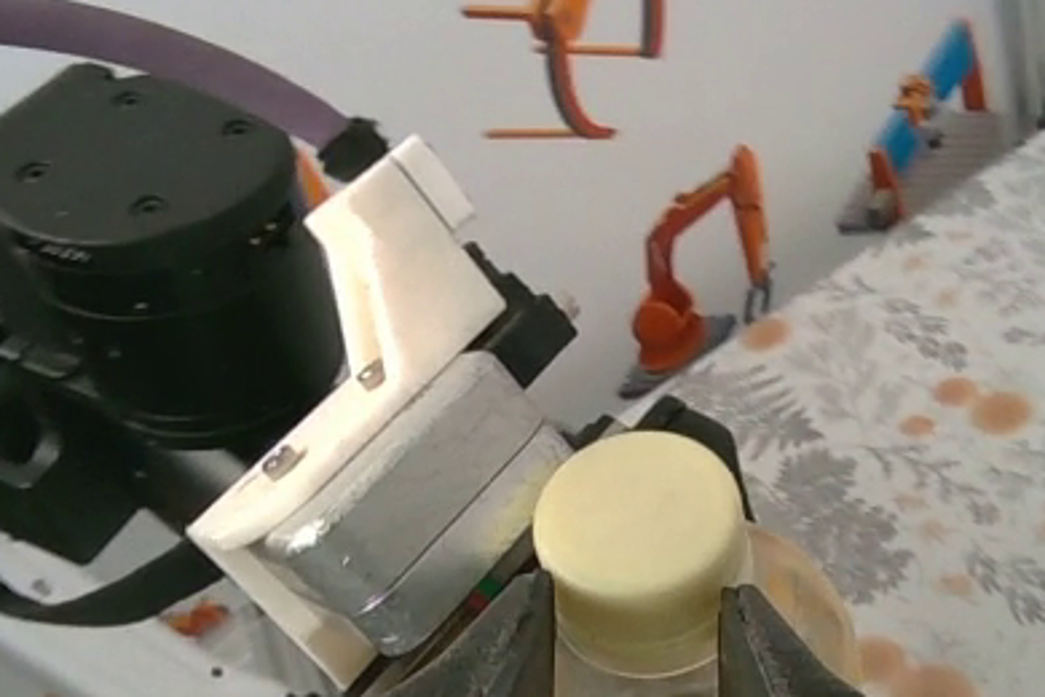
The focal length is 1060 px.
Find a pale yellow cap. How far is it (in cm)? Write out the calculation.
Pixel: (636, 518)
Edges: (640, 432), (640, 674)
Size in pixels = 674 - 432 = 242 px
True size ~ 3.4 cm
Depth = focal length * true size / size in pixels = 1060 * 3.4 / 242 = 14.9 cm
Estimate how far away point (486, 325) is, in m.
0.161
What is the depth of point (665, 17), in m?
0.770
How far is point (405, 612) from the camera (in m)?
0.146
